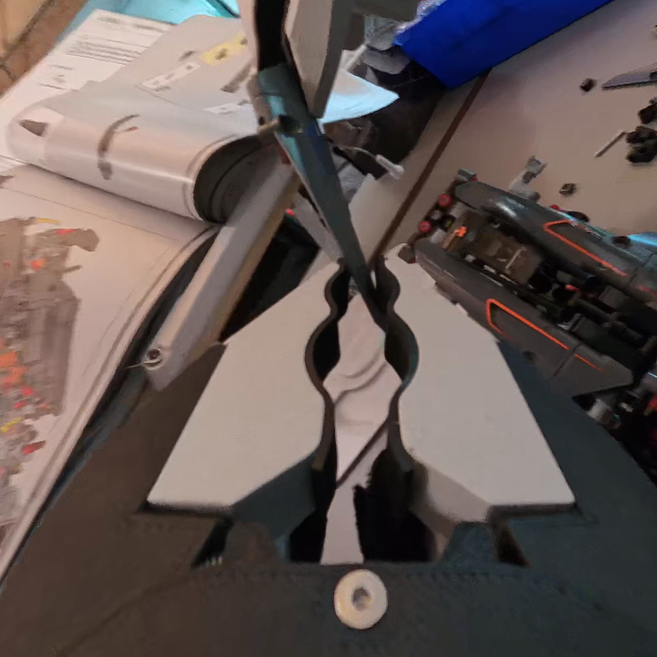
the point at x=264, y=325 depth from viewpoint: 10.2 cm.
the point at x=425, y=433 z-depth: 7.4 cm.
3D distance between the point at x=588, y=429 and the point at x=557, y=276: 12.3 cm.
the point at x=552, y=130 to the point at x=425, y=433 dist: 38.7 cm.
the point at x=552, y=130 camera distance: 35.2 cm.
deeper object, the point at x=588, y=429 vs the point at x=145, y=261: The point at x=145, y=261.
